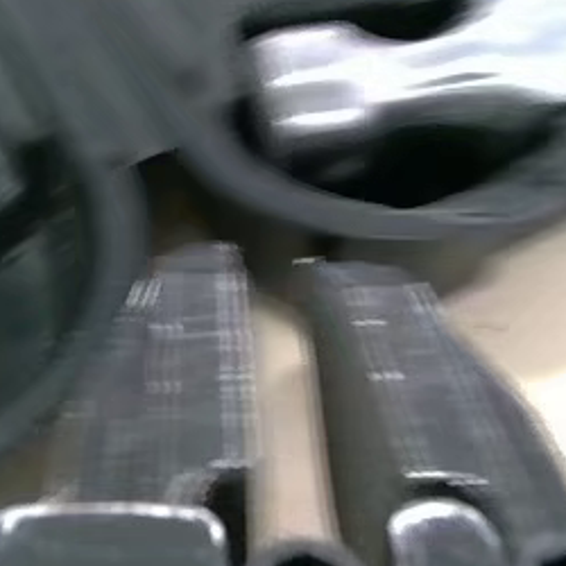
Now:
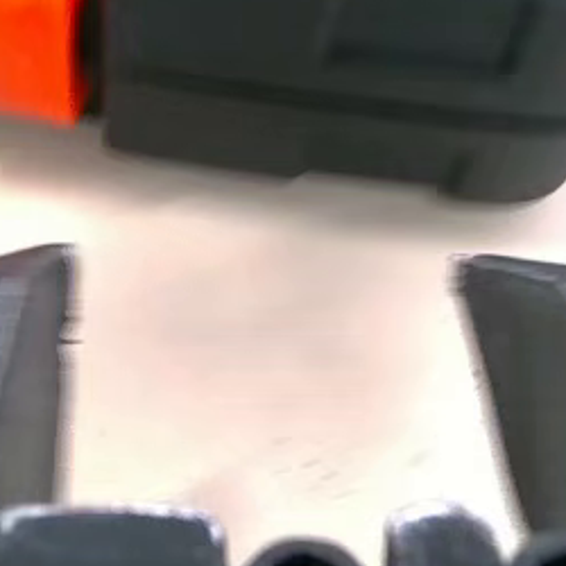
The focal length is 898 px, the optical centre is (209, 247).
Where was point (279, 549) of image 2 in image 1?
on the gripper
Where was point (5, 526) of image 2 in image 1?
on the gripper
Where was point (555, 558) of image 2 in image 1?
on the gripper
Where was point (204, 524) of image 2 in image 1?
on the gripper
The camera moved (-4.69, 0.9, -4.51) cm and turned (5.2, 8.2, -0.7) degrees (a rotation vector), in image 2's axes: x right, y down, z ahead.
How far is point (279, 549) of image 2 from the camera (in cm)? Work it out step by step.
Same point in image 1: it moves with the camera, so can't triangulate
Depth by eye ≈ 6.3 cm
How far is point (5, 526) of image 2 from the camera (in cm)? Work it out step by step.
Same point in image 1: it moves with the camera, so can't triangulate
Depth by eye ≈ 6.2 cm
